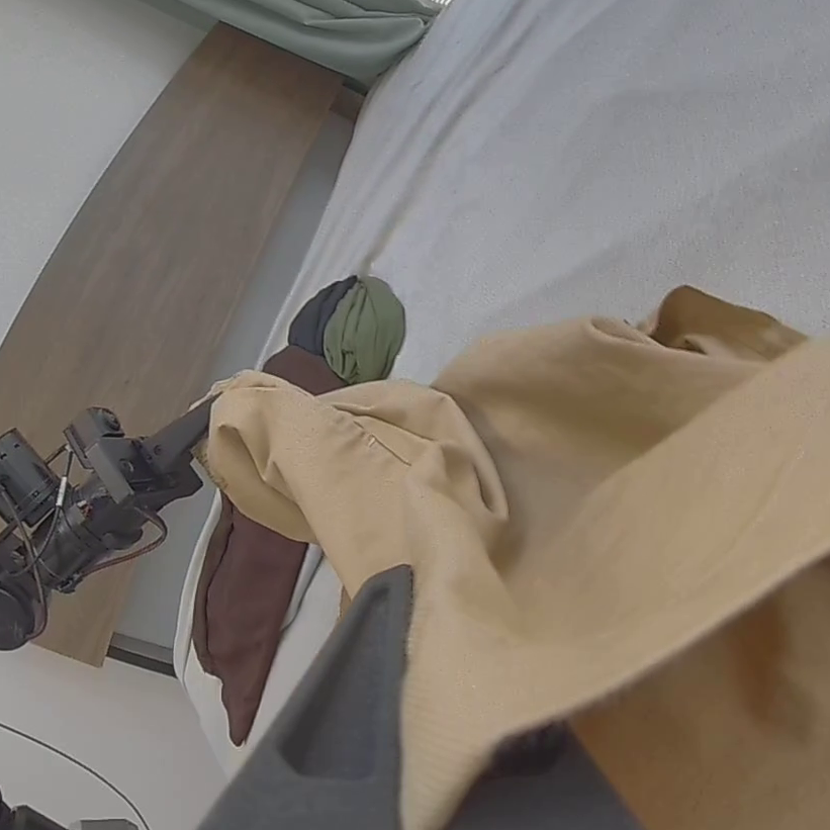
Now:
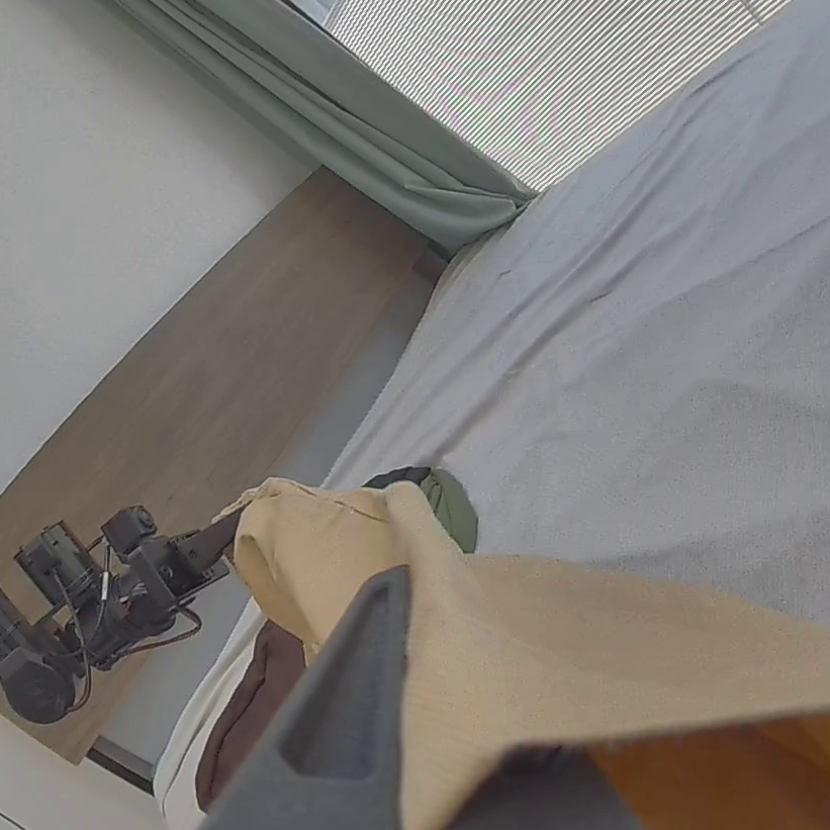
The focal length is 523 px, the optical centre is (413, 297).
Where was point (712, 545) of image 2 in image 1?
[625, 250]
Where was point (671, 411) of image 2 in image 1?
[573, 140]
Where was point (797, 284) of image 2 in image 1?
out of view
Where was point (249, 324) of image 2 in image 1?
[170, 194]
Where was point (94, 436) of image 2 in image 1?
[39, 340]
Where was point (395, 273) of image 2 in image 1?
[313, 116]
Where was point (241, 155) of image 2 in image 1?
[131, 30]
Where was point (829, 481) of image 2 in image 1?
[742, 149]
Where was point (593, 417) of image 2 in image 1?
[501, 174]
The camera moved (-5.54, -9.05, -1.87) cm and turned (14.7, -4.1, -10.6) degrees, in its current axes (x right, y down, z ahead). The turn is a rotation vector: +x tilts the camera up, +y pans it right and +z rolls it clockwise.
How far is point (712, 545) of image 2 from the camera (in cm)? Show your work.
Same point in image 1: (625, 250)
Lens distortion: too large to triangulate
Depth by eye: about 29.0 cm
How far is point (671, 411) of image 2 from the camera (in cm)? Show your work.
Same point in image 1: (573, 140)
Lens distortion: too large to triangulate
Depth by eye: about 41.0 cm
